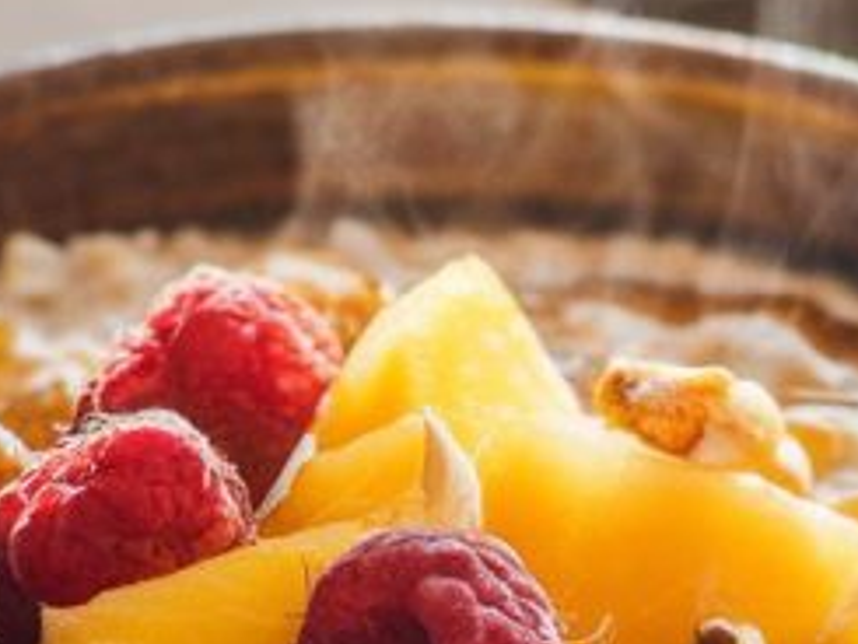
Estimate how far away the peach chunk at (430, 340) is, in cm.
56.8
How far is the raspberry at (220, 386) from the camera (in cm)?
57.2
